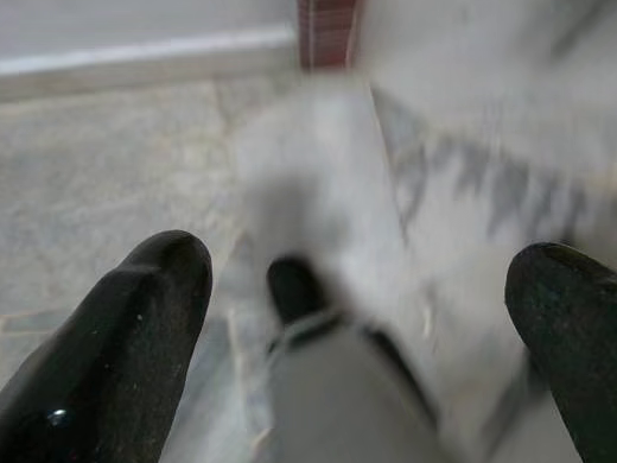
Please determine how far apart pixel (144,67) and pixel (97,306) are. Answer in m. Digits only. 0.617
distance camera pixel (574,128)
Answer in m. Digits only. 0.669
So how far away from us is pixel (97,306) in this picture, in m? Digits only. 0.071
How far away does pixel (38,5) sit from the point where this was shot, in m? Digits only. 0.514
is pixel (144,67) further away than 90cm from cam No
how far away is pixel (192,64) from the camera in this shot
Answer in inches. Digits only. 24.7
